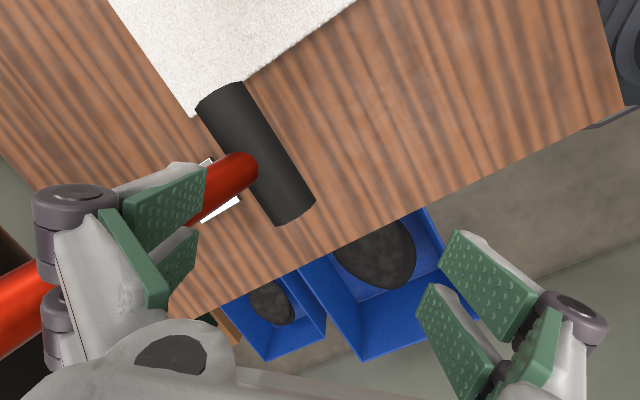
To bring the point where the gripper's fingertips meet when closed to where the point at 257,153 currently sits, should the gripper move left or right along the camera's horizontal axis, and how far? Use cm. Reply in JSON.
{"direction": "left", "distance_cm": 4.3}

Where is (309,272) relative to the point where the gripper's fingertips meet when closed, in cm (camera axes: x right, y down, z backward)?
(-4.2, 26.1, -92.8)

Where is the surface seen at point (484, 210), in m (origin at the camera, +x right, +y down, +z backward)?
(0.752, 0.048, -1.233)

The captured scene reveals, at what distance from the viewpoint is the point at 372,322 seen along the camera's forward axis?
125.9cm

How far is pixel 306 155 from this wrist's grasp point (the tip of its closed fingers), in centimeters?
37.5

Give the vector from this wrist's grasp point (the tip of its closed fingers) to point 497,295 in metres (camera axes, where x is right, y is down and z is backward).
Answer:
(0.060, 0.010, 0.034)

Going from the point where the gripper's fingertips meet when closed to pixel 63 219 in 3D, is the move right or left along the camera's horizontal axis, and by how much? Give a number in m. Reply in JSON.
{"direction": "left", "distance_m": 0.058}

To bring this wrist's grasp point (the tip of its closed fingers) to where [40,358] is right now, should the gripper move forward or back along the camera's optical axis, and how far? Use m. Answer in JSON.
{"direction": "forward", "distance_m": 0.033}

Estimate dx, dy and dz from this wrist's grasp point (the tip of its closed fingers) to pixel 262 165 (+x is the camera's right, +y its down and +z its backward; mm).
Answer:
(-40, -46, -58)

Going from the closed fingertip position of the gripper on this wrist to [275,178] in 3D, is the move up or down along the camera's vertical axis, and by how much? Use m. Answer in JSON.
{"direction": "up", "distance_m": 0.038}

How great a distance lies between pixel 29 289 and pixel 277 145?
0.463ft

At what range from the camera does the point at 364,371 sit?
139.0 centimetres

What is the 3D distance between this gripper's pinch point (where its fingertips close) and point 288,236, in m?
0.423

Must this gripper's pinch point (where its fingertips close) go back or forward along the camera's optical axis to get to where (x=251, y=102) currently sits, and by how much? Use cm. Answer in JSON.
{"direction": "forward", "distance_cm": 5.9}

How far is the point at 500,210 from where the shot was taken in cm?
122.7

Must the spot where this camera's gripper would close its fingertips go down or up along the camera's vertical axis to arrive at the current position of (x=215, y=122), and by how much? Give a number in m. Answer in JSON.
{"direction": "up", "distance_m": 0.074}

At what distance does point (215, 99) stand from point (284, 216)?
90 millimetres

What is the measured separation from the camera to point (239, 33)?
423 millimetres

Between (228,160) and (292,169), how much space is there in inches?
1.80

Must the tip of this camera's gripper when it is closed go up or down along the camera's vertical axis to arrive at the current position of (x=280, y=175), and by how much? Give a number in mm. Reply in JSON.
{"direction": "up", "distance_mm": 40}
